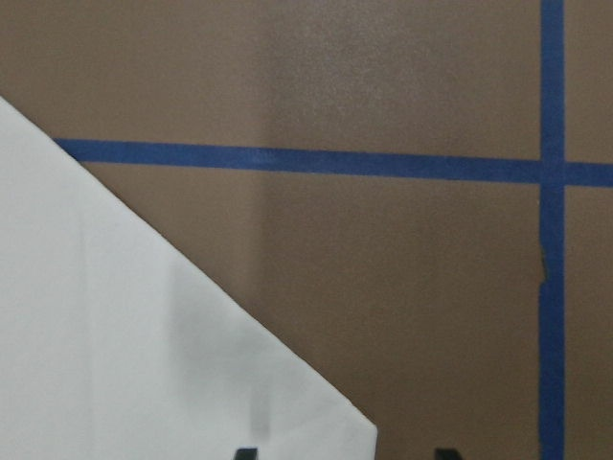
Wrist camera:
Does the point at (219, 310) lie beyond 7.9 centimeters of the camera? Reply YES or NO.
YES
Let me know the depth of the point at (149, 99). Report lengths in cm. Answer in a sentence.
The point at (149, 99) has a depth from the camera of 19.4 centimeters.
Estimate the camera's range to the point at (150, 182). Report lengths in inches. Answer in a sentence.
The distance from the camera to the point at (150, 182) is 7.4 inches.
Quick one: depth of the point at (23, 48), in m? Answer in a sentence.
From the viewpoint of this photo, the point at (23, 48) is 0.201 meters away.
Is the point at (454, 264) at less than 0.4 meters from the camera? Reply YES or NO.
YES
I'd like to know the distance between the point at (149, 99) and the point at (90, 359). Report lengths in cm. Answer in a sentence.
The distance separating the point at (149, 99) and the point at (90, 359) is roughly 11.2 centimeters.
